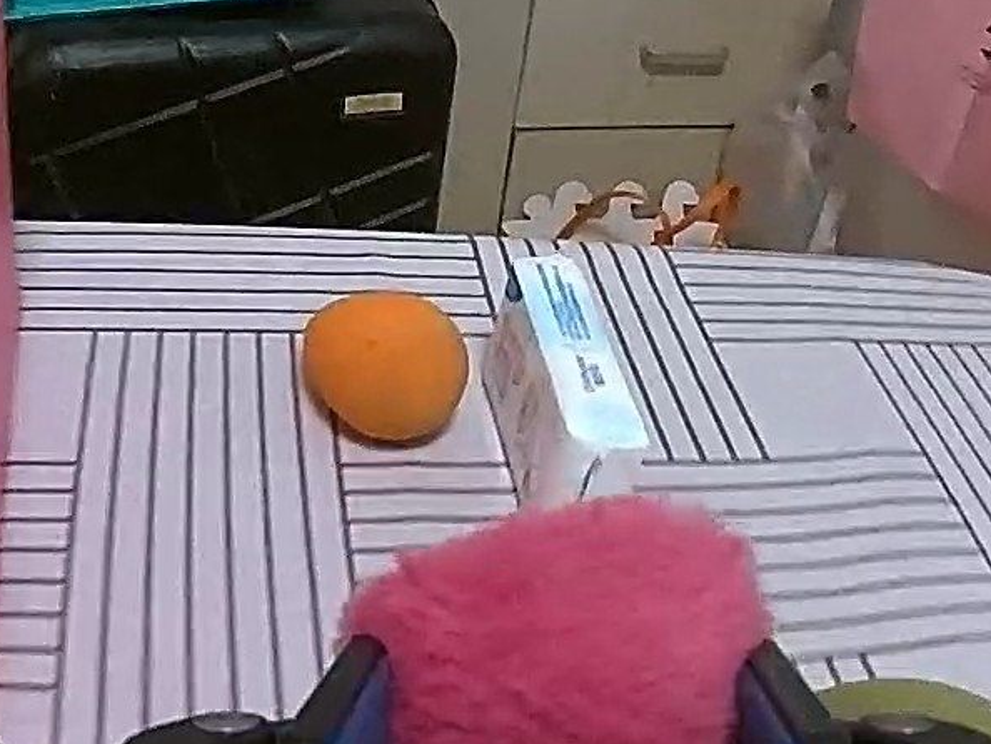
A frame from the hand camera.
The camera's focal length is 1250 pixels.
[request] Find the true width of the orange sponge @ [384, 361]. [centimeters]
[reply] 4.5cm
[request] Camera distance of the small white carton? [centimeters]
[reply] 31.3cm
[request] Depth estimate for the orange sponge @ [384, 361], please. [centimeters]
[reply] 32.6cm
